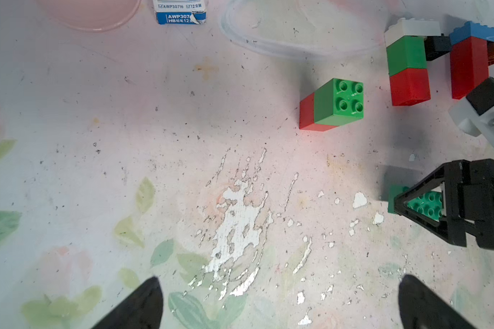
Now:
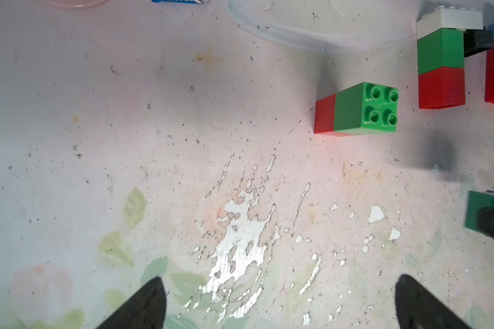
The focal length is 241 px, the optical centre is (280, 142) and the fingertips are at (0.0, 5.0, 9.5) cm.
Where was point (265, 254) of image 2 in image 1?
[260, 237]
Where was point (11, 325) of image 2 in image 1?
[38, 300]
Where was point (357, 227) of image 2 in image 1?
[343, 212]
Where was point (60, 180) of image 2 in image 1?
[82, 172]
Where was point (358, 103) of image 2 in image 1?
[330, 96]
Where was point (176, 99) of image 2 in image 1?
[179, 102]
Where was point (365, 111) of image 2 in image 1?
[336, 101]
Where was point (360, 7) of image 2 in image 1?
[334, 22]
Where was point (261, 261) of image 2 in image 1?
[257, 243]
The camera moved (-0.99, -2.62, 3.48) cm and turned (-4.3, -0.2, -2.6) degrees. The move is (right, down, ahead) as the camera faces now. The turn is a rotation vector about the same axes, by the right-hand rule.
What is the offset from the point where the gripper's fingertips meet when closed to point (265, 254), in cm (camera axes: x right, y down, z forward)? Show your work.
In image 1: (260, 237)
Lens distortion: small
With the camera's turn undone = (260, 237) rotated by (4.3, 0.2, 2.6) degrees = (258, 216)
Shift in y = 216 - 254 = -38 px
Pixels from centre = 216 - 142 = 74 px
Depth = (focal length · move down - pixels from centre · move ahead) / shift = (241 · (-2.62) - 74 · 3.48) / (-38) = (-631.42 - 257.52) / (-38) = -888.94 / (-38) = 23.4 cm
Right of the camera ≈ -1.4 cm
Down from the camera ≈ 10.1 cm
From the fingertips = (right, down, depth) - fingertips = (-1.4, 10.1, 23.4) - (0.0, 5.0, 9.5) = (-1.4, 5.1, 13.9) cm
Between the fingers? no
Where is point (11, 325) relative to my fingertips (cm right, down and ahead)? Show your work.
In image 1: (38, 300)
Lens distortion: small
With the camera's turn undone = (38, 300) rotated by (4.3, 0.2, 2.6) degrees = (44, 264)
Shift in y = 264 - 325 = -61 px
Pixels from centre = 264 - 142 = 122 px
Depth = (focal length · move down - pixels from centre · move ahead) / shift = (241 · (-2.62) - 122 · 3.48) / (-61) = (-631.42 - 424.56) / (-61) = -1055.98 / (-61) = 17.3 cm
Right of the camera ≈ -19.5 cm
Down from the camera ≈ 12.3 cm
From the fingertips = (right, down, depth) - fingertips = (-19.5, 12.3, 17.3) - (0.0, 5.0, 9.5) = (-19.5, 7.3, 7.8) cm
Between the fingers? no
